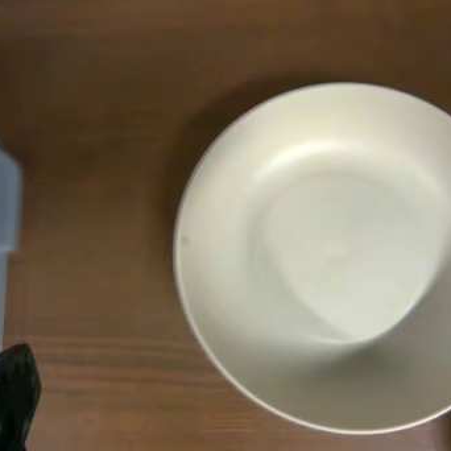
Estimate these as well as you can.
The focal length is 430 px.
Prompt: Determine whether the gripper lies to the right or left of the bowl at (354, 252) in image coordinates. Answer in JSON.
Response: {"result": "left"}

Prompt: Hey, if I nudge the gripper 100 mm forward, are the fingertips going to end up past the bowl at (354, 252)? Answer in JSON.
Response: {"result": false}

